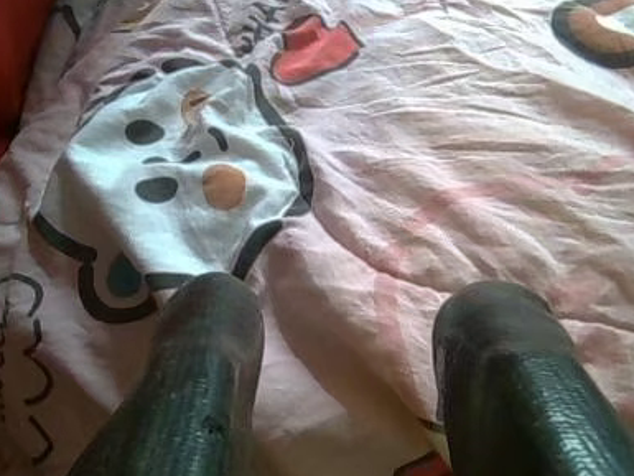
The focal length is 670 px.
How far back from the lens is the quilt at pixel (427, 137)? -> around 0.359 metres
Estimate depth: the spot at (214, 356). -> around 0.075 metres
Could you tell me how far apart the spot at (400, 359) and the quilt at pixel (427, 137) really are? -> around 0.132 metres
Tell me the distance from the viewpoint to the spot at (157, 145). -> around 0.392 metres
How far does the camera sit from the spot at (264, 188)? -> around 0.356 metres
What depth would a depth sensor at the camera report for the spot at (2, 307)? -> around 0.396 metres
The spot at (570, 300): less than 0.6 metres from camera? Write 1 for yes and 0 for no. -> 1
